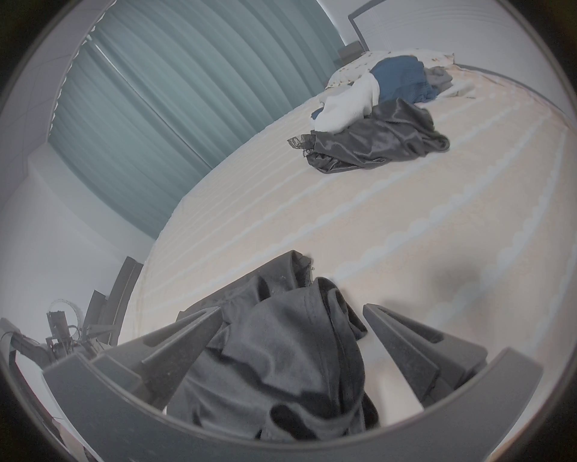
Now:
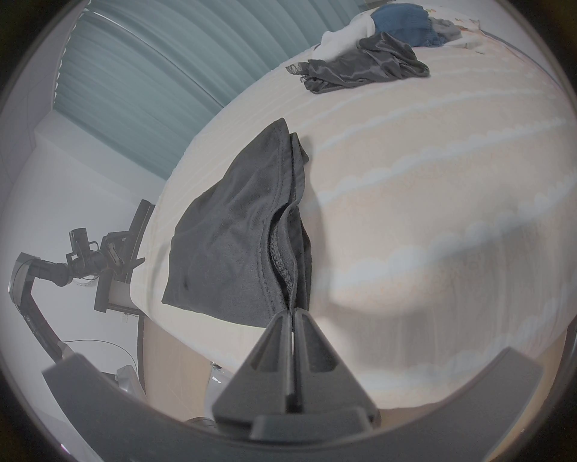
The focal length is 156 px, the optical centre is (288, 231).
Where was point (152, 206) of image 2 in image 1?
[138, 266]
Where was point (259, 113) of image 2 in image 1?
[255, 189]
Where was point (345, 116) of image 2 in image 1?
[377, 215]
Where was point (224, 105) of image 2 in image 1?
[212, 167]
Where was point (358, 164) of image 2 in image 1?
[416, 300]
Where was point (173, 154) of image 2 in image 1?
[161, 212]
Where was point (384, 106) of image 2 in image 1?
[421, 202]
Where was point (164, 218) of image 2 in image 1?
[152, 297]
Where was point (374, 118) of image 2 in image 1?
[415, 222]
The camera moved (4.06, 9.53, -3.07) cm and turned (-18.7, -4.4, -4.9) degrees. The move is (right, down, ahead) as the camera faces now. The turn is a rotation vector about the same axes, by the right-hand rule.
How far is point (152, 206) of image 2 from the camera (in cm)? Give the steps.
Match in image 1: (138, 266)
Lens distortion: too large to triangulate
Depth by eye ≈ 184.2 cm
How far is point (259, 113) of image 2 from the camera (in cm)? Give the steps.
Match in image 1: (255, 189)
Lens distortion: too large to triangulate
Depth by eye ≈ 36.8 cm
